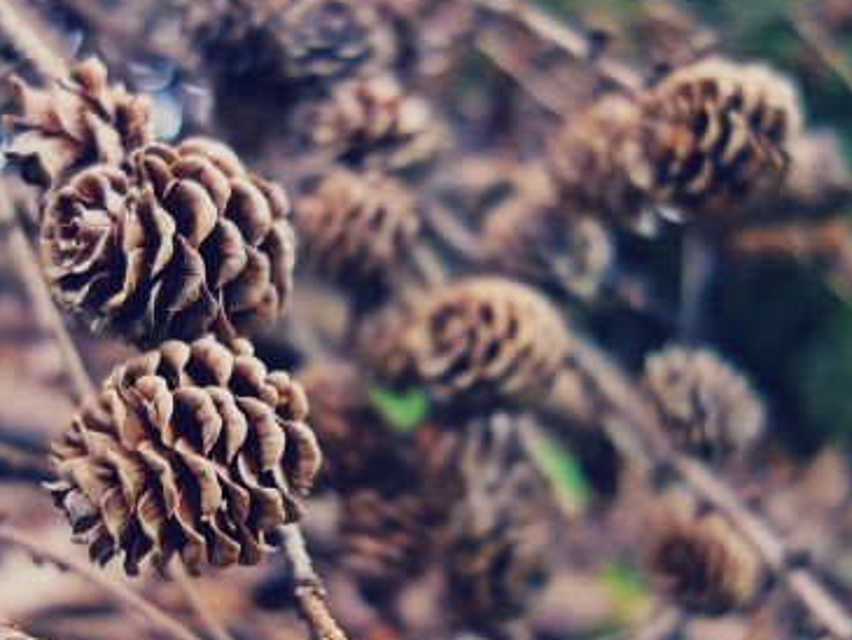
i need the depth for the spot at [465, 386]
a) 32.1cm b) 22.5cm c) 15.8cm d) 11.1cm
b)
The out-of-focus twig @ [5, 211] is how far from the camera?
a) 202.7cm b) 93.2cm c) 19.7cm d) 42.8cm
c)
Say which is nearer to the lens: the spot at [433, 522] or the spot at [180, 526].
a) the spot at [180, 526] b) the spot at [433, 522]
a)
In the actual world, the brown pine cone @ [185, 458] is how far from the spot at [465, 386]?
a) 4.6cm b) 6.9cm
b)
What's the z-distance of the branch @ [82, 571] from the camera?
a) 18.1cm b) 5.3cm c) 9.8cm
a)
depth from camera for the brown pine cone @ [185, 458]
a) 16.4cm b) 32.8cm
a)
